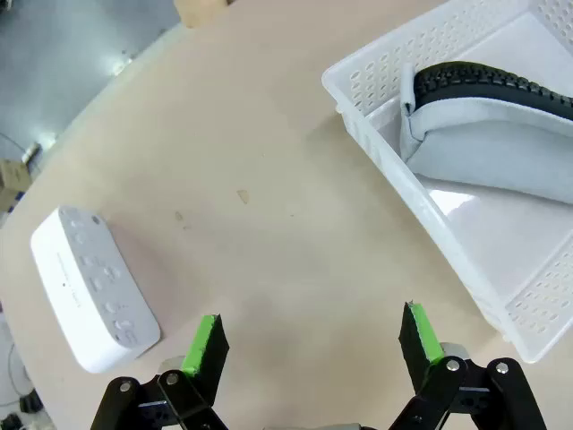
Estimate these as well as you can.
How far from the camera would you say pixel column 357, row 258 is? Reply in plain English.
Estimated at 24.0 centimeters.
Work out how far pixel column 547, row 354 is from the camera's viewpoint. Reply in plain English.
Its depth is about 19.5 centimeters.
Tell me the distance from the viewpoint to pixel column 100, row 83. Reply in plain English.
It's roughly 139.1 centimeters from the lens.
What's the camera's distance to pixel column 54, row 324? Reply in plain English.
About 28.8 centimeters.
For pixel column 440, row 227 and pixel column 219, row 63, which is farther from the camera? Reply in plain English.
I think pixel column 219, row 63.
